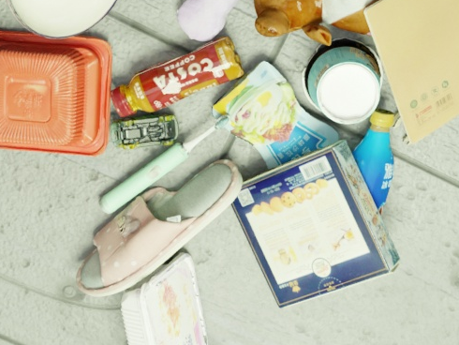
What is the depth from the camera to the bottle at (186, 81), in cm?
114.0
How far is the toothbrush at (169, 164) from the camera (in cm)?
117.2
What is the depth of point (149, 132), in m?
1.147
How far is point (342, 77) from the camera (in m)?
1.057
